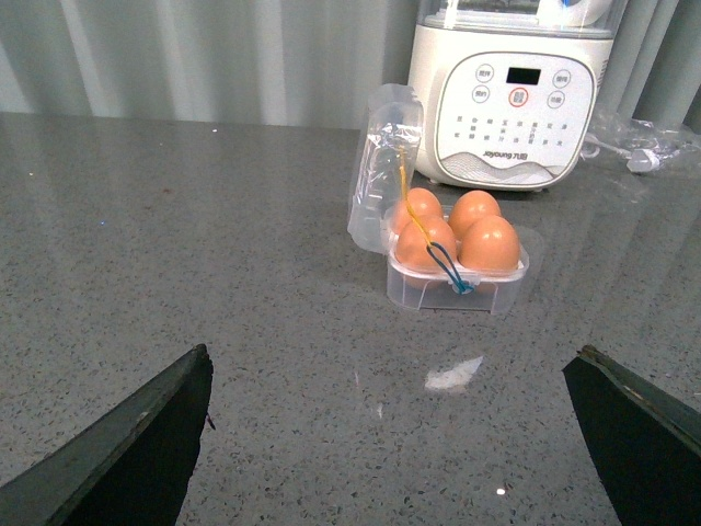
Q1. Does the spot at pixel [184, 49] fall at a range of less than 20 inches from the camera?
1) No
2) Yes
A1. 1) No

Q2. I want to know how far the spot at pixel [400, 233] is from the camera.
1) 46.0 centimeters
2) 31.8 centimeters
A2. 2) 31.8 centimeters

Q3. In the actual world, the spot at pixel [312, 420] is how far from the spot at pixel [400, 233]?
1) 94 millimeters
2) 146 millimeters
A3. 2) 146 millimeters

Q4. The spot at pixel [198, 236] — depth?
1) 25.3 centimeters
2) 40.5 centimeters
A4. 2) 40.5 centimeters

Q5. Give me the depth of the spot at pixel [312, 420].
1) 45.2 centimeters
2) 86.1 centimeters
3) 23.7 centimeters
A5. 3) 23.7 centimeters

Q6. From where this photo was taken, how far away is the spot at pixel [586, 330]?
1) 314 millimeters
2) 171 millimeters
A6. 1) 314 millimeters

